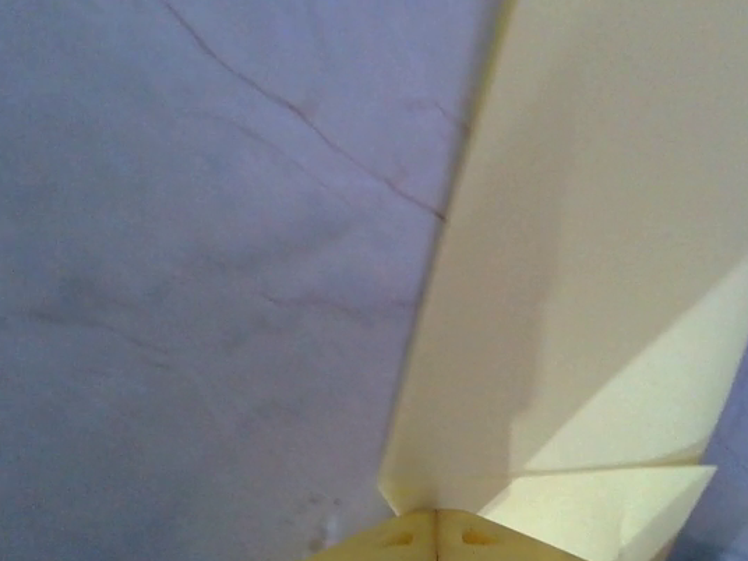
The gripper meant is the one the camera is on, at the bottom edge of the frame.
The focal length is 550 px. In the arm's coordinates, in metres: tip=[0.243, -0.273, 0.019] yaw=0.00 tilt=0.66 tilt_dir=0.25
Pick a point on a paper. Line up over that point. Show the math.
Paper: pixel (652, 136)
Going straight down, the gripper lands at: (426, 531)
Offset right in the image ≈ 0.048 m
Offset up in the image ≈ 0.066 m
Image right, in the arm's axes = (cos(yaw), sin(yaw)) = (cos(0.00), sin(0.00)) = (1.000, 0.000)
Image up, in the arm's axes = (-sin(yaw), cos(yaw)) = (0.000, 1.000)
Move = offset right × image right + offset up × image up = 0.048 × (1.000, 0.000) + 0.066 × (0.000, 1.000) = (0.048, 0.066) m
New position = tip + move = (0.243, -0.273) + (0.048, 0.066) = (0.291, -0.207) m
Length of the move = √(0.048² + 0.066²) = 0.082 m
Lined up already (within 0.02 m)? 0.082 ≥ 0.02, so no
